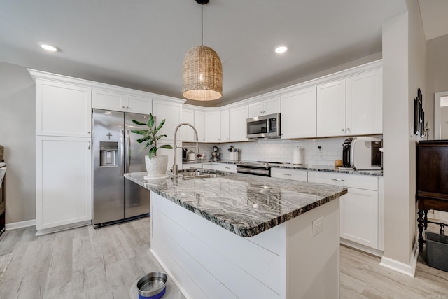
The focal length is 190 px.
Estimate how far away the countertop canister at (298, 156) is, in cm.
332.8
